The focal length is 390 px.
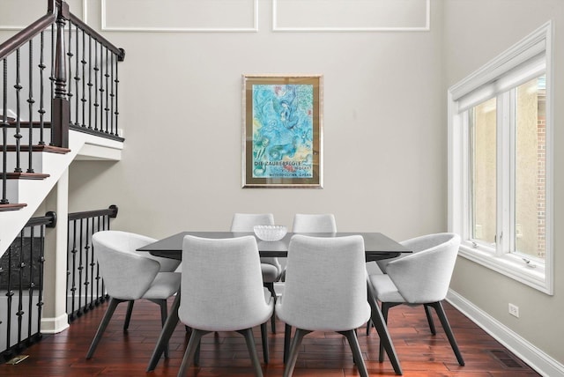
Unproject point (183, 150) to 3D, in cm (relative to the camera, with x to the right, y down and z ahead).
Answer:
(-109, -42, 433)

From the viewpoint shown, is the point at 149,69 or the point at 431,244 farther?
the point at 149,69

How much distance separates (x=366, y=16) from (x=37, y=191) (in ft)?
11.9

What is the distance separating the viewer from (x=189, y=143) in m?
4.33

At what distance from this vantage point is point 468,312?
3580mm

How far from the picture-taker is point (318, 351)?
2.79 meters

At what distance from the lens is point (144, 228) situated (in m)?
4.32

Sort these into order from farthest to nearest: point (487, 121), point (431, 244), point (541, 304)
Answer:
point (487, 121) → point (431, 244) → point (541, 304)

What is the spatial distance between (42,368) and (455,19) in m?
4.60

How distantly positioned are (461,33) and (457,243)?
232cm

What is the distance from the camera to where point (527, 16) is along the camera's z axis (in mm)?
2686

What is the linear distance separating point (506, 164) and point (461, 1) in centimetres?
174

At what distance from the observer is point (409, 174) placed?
14.1 feet

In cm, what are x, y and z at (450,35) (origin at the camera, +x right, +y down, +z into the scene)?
(176, -159, 407)

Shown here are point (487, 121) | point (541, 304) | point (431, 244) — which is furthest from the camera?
point (487, 121)

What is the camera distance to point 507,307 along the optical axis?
2.95 m

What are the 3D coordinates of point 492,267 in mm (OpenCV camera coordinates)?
(1708, 641, 3176)

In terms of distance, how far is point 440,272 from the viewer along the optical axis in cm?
249

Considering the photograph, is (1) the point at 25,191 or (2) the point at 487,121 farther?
(2) the point at 487,121

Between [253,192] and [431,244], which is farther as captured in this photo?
[253,192]

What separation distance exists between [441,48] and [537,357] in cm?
316

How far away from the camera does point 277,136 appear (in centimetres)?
430

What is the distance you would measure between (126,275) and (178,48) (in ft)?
9.06
